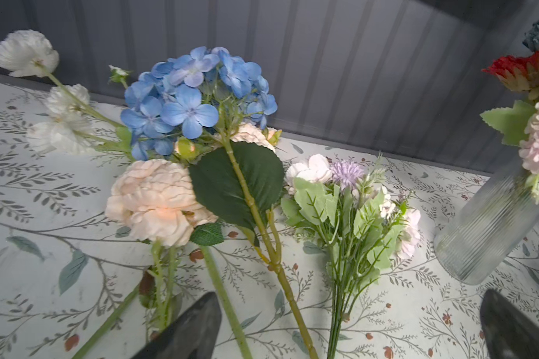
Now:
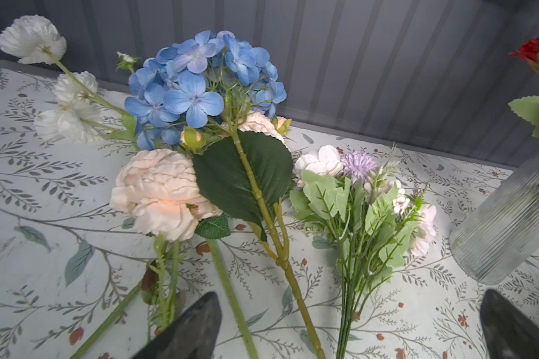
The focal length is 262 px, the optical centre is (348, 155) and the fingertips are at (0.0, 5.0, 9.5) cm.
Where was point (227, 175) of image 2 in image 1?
[220, 183]
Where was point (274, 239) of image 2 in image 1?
[267, 244]
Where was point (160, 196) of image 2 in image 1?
[157, 203]
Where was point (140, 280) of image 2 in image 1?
[136, 286]
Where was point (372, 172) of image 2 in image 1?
[359, 179]
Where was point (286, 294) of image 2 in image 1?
[278, 297]
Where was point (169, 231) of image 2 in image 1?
[166, 236]
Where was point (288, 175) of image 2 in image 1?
[279, 183]
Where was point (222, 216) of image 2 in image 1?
[215, 223]
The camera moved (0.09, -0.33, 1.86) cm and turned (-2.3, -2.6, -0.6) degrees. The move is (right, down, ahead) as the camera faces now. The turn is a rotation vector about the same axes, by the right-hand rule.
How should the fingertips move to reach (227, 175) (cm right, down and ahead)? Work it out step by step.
In image 1: (220, 183)
Lens distortion: small
Corrected for the turn = (220, 183) rotated by (2.3, 2.6, 0.6) degrees = (235, 171)
Shift in x = 235 - 227 = 8 px, too small to triangulate
Depth by eye ≈ 28.4 cm
Right of the camera ≈ -13.1 cm
Down from the camera ≈ 2.0 cm
Offset = (right, down, depth) - fingertips = (-13.1, 2.0, 28.4) - (0.0, 5.0, 9.5) = (-13.1, -3.0, 18.9) cm
Would closing now pinch that exact spot? no
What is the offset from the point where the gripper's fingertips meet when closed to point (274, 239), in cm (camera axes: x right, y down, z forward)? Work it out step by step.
In image 1: (267, 244)
Lens distortion: small
Corrected for the turn = (267, 244) rotated by (2.3, 2.6, 0.6) degrees = (280, 231)
Shift in y = 231 - 239 = -8 px, too small to triangulate
Depth by eye ≈ 26.2 cm
Right of the camera ≈ -7.4 cm
Down from the camera ≈ 7.8 cm
Offset = (right, down, depth) - fingertips = (-7.4, 7.8, 26.2) - (0.0, 5.0, 9.5) = (-7.4, 2.8, 16.7) cm
Would closing now pinch that exact spot? no
